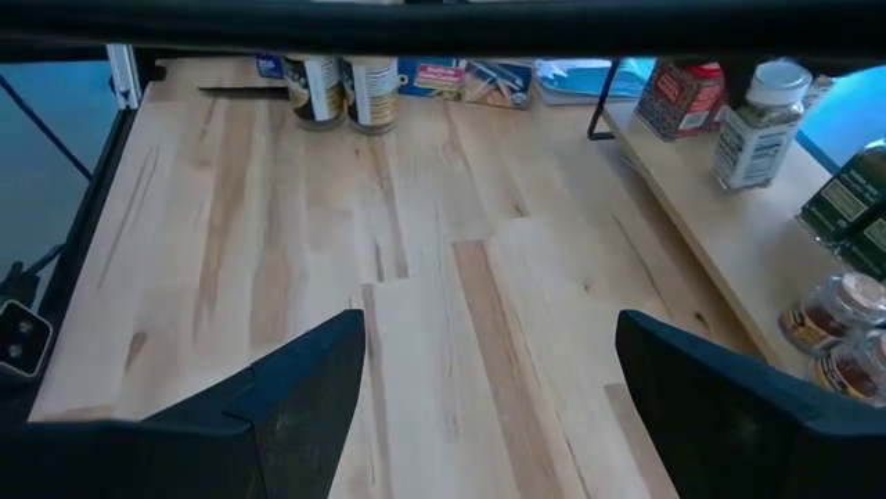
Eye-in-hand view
Prompt: What's the forward offset of the green-lidded jar @ (838, 212) from the fingertips along the tool axis (millimeters)? Format: JSON
Response: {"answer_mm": 272}

Prompt: If I wanted my jaws lined up with the boxy red-lidded spice tin @ (681, 96), how far would I slide sideways (millimeters)? Format: JSON Count right as positive.
Response: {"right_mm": 218}

Prompt: How much up-down offset separates the boxy red-lidded spice tin @ (681, 96) from the TCP's approach line in the tool frame (millimeters)? Format: JSON Count down as positive.
Response: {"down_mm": -46}

Prompt: Along the approach vector, what's the offset from the TCP to the boxy red-lidded spice tin @ (681, 96) (millimeters)? Format: JSON
Response: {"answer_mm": 376}

Prompt: How far left/right must the TCP travel to sit in line with the green-lidded jar @ (838, 212) (millimeters)? Format: JSON Positive means right.
Response: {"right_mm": 320}

